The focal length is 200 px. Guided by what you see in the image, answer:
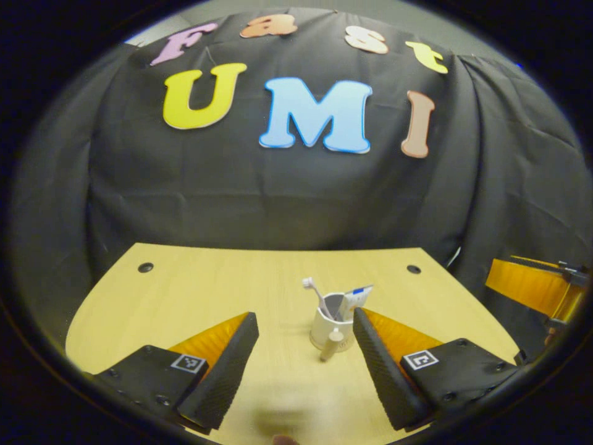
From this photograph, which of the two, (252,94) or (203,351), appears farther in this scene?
(252,94)

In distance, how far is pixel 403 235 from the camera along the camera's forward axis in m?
0.727

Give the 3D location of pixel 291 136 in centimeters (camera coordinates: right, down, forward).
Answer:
(-1.6, -31.5, 58.1)

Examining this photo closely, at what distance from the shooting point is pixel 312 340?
32.2 cm

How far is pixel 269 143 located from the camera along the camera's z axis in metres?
0.587

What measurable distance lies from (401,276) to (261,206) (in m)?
0.536

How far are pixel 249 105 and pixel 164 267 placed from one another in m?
0.644

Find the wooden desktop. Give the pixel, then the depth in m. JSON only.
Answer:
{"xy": [199, 290], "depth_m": 0.435}

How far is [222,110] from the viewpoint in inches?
20.59

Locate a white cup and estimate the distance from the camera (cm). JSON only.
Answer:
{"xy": [326, 327], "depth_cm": 28.3}

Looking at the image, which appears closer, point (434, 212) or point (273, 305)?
point (273, 305)

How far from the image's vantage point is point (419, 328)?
33.8cm

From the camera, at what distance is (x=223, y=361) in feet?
0.219

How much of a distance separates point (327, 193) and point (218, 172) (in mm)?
380

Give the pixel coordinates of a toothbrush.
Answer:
[310, 284]

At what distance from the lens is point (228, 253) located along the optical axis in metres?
0.623

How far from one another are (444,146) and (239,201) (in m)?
0.823

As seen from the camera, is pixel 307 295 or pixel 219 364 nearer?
pixel 219 364

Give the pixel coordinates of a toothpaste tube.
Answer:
(356, 295)

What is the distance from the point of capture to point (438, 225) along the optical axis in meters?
0.709

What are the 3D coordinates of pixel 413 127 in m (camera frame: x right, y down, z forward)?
(0.404, -0.381, 0.523)
